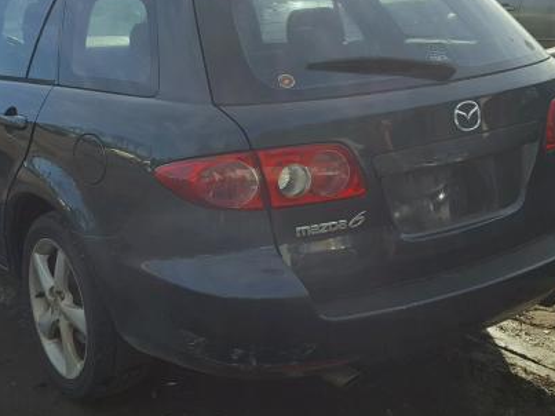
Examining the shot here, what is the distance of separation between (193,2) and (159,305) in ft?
3.27

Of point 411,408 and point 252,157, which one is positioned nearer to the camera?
point 252,157

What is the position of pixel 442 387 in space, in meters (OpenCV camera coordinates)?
(0.65, 0.70, 3.22)

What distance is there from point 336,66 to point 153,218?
2.52 ft

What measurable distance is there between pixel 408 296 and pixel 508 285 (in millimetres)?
412

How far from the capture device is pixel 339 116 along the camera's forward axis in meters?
2.43

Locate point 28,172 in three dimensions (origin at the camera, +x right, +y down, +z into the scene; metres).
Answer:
(-0.97, -0.14, 3.09)

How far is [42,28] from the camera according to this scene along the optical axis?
329cm

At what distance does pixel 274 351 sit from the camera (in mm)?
2389

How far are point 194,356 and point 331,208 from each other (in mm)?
617

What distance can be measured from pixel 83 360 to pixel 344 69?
1.50 metres

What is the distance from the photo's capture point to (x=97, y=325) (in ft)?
9.26

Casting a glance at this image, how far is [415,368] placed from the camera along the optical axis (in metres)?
3.37

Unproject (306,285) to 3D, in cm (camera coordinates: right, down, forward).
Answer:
(8, 23, 239)

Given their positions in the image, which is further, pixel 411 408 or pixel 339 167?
pixel 411 408

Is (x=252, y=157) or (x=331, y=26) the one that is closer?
(x=252, y=157)

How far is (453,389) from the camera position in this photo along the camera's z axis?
126 inches

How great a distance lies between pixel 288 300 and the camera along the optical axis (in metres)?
2.33

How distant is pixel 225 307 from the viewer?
234cm

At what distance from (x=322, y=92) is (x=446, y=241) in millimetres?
621

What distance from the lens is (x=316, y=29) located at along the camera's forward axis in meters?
2.74
